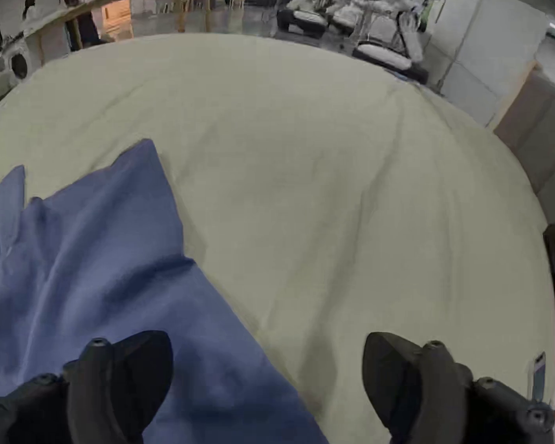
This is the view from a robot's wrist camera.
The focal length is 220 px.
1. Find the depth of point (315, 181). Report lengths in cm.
18.7 cm.
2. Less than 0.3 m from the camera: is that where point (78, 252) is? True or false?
True.
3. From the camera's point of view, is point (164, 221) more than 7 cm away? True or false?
True.
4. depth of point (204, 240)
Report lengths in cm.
14.2 cm.
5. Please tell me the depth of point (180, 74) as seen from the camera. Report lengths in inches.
11.4 in.
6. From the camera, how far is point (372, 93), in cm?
35.2 cm.
